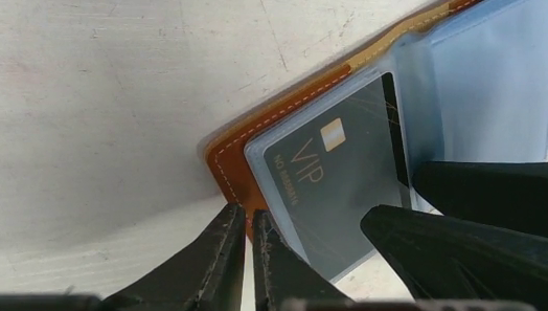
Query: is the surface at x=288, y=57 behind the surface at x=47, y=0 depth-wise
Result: yep
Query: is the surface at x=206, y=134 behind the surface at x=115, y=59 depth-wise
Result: yep
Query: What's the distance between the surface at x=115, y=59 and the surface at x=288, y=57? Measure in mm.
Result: Just about 54mm.
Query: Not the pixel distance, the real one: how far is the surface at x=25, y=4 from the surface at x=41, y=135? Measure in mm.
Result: approx 35mm
